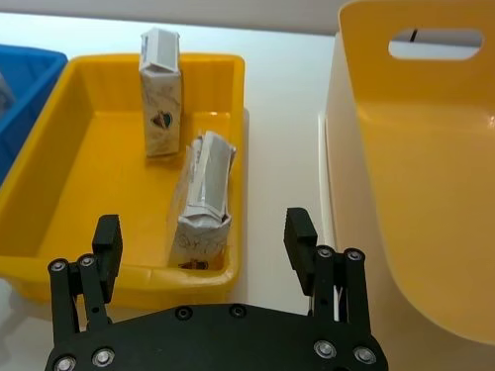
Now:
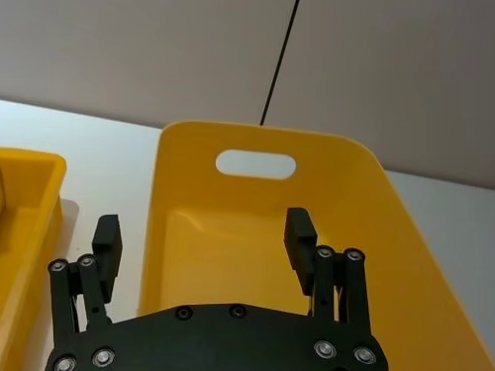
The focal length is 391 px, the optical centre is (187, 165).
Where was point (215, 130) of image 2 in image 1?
[400, 5]
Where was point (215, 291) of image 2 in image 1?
[400, 175]
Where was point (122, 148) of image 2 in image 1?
[275, 56]
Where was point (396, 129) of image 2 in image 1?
out of view
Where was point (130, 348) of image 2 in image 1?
on the gripper
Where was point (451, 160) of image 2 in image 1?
out of view
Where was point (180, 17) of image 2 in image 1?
out of view
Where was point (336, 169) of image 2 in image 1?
out of view
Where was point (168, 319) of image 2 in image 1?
on the gripper
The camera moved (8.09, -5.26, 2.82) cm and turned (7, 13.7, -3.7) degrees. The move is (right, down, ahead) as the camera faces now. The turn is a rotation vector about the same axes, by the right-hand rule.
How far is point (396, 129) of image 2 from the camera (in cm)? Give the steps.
Same point in image 1: out of view, so can't triangulate
Depth ≈ 49.3 cm
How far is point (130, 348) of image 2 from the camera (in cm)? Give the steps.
Same point in image 1: it moves with the camera, so can't triangulate
Depth ≈ 10.9 cm
